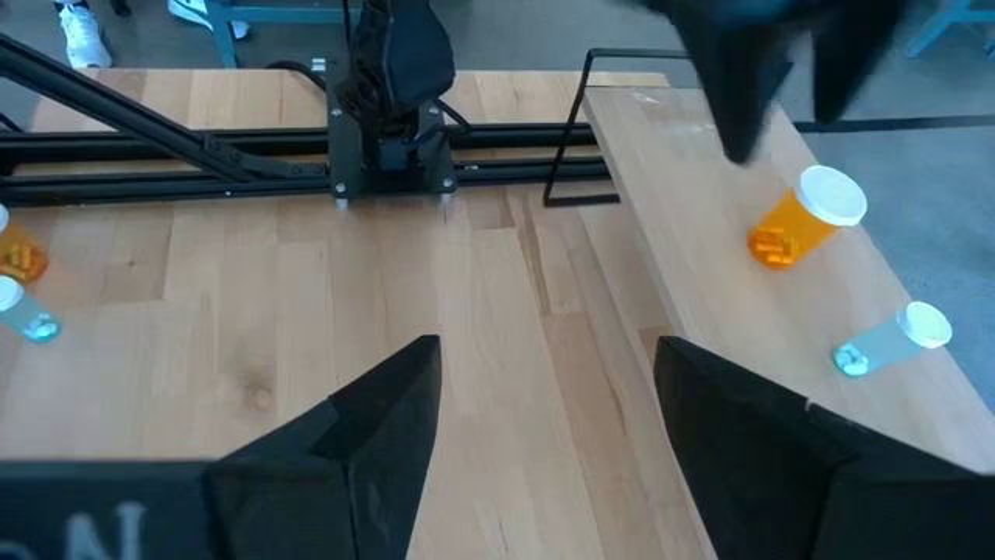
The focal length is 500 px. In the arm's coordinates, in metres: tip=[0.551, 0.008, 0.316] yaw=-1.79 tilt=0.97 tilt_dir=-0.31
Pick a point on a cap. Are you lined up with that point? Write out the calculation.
Cap: at (11, 290)
Where the gripper would land if it went straight down: (451, 546)
Gap right in the image ≈ -0.326 m
Gap up in the image ≈ 0.145 m
Image right, in the arm's axes = (cos(yaw), sin(yaw)) = (cos(-1.79), sin(-1.79)) = (-0.217, -0.976)
Image up, in the arm's axes = (-sin(yaw), cos(yaw)) = (0.976, -0.217)
Move = gap right * image right + gap up * image up = -0.326 * (-0.217, -0.976) + 0.145 * (0.976, -0.217) = (0.212, 0.287) m
Target = tip + move = (0.551, 0.008) + (0.212, 0.287) = (0.763, 0.295) m
Length of the move = sqrt(0.212^2 + 0.287^2) = 0.357 m
Lined up (within 0.02 m)? 0.357 >= 0.02, so no
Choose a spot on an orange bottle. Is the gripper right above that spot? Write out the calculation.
Orange bottle: at (824, 207)
Where the gripper would land if it went straight down: (451, 546)
Gap right in the image ≈ 0.213 m
Gap up in the image ≈ 0.171 m
Image right, in the arm's axes = (cos(yaw), sin(yaw)) = (cos(-1.79), sin(-1.79)) = (-0.217, -0.976)
Image up, in the arm's axes = (-sin(yaw), cos(yaw)) = (0.976, -0.217)
Move = gap right * image right + gap up * image up = 0.213 * (-0.217, -0.976) + 0.171 * (0.976, -0.217) = (0.121, -0.245) m
Target = tip + move = (0.551, 0.008) + (0.121, -0.245) = (0.672, -0.237) m
Length of the move = sqrt(0.121^2 + (-0.245)^2) = 0.273 m
Lined up (within 0.02 m)? 0.273 >= 0.02, so no
